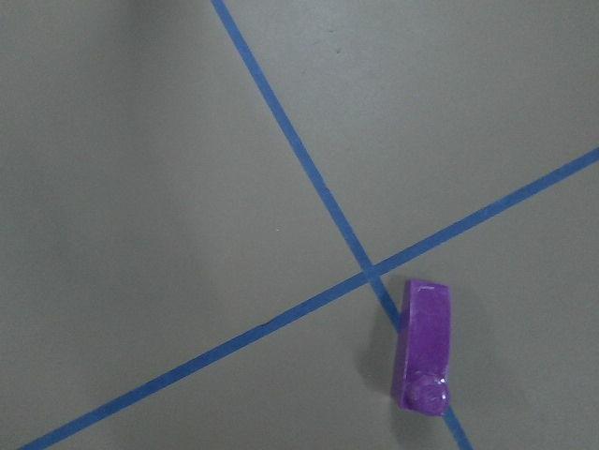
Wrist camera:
(1) Please verify whether the lens is less than 20 cm from pixel (45,188).
Solution: No
(2) the depth at pixel (547,245)? Report lengths in centimeters. Leave out the unit.
Solution: 35.7
(3) Distance of pixel (328,180) relative to pixel (323,71)? Report lengths in centimeters. Leave out the unit.
Solution: 9.9
(4) What distance separates pixel (328,180) from the camera? Report lengths in centimeters. Leave out the unit.
Solution: 37.3
(5) How far off is pixel (226,327) from whoever took this picture? Report lengths in centimeters. Leave out the unit.
Solution: 35.8
(6) Estimate the distance between the camera and pixel (323,71). Report lengths in centimeters. Leave out the unit.
Solution: 38.7
